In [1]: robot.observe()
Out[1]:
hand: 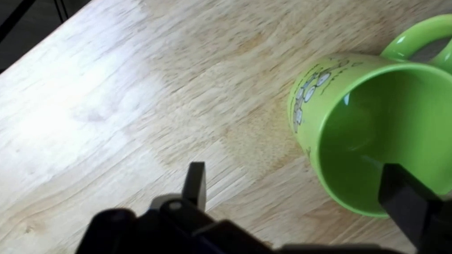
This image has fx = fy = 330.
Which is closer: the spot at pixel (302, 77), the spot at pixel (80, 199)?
The nearer one is the spot at pixel (302, 77).
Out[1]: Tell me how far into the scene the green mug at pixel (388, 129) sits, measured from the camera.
I'd say 9.4 inches.
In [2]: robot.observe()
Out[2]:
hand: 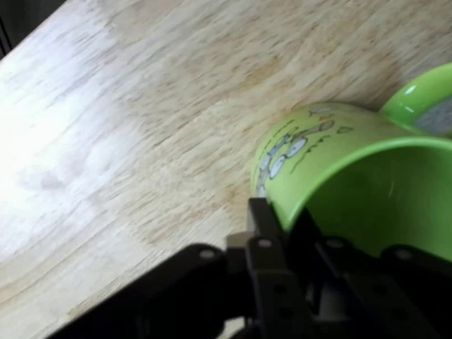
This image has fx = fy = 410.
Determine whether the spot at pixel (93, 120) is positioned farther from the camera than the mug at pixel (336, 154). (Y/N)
Y
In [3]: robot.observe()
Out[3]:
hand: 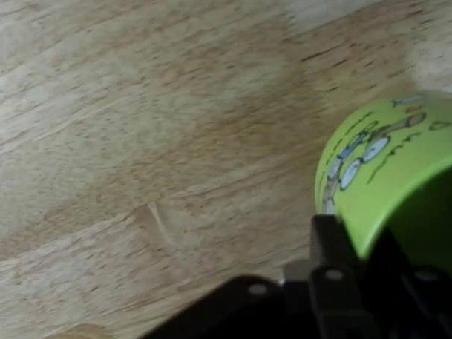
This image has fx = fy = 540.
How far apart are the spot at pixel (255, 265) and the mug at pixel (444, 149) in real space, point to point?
My estimate is 6.8 inches.
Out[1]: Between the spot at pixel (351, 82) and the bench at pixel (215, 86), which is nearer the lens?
I'd say the spot at pixel (351, 82).
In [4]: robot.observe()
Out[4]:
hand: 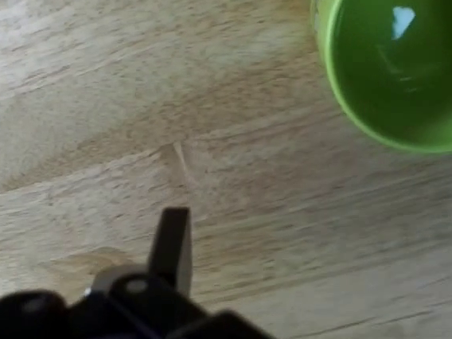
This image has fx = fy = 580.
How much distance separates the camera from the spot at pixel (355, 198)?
Roughly 13.1 inches from the viewpoint.
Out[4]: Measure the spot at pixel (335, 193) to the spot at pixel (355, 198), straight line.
About 0.5 inches apart.
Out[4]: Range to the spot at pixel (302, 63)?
Depth: 11.9 inches.
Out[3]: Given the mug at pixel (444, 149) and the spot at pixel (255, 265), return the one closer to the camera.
The mug at pixel (444, 149) is in front.
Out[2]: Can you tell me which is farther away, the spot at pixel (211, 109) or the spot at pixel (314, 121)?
The spot at pixel (211, 109) is more distant.
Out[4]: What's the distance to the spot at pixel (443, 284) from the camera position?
Close to 13.8 inches.
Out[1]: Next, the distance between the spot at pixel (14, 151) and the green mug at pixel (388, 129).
Around 11.8 inches, point to point.
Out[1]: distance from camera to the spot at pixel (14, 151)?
10.9 inches from the camera.
